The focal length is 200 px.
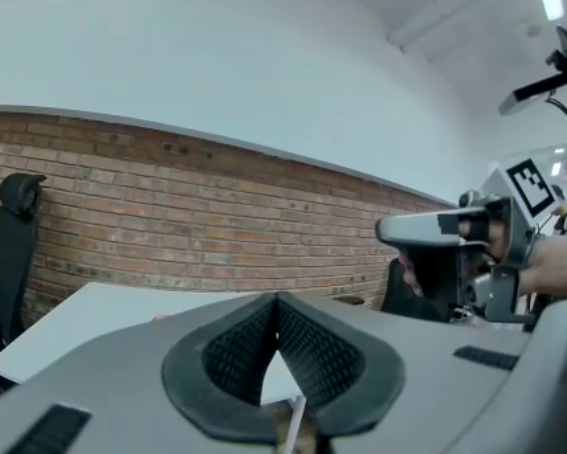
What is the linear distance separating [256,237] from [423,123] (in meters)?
1.668

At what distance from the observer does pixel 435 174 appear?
4.802ft

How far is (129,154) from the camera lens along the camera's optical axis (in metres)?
0.672

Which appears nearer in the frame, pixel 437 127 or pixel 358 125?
pixel 358 125

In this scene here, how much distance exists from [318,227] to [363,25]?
162.5cm

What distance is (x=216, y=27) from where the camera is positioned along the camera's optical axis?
24.79 inches

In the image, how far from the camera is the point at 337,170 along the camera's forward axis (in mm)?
1050

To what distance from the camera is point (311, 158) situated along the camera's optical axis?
905 millimetres

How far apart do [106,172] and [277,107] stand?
79.7 cm

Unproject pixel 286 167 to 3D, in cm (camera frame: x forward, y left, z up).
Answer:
(99.3, -1.8, 30.5)

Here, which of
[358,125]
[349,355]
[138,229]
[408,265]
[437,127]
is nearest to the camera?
[349,355]

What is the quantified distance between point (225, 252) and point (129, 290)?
1.466ft

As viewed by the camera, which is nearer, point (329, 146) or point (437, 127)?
point (329, 146)

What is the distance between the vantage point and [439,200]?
1.556 meters

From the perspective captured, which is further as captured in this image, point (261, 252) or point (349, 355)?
point (261, 252)

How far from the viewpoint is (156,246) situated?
2.495ft

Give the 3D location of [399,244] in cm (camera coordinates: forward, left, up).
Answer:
(17.0, -10.5, -1.8)

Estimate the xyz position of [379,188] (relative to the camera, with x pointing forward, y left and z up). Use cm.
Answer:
(132.0, -68.0, 26.0)

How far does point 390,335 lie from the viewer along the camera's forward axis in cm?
6.9

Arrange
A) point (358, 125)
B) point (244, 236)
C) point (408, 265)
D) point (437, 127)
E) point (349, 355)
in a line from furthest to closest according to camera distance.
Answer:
point (437, 127)
point (358, 125)
point (244, 236)
point (408, 265)
point (349, 355)

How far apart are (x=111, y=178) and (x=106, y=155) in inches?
3.98

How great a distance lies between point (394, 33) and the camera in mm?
1121

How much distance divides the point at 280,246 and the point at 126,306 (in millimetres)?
706
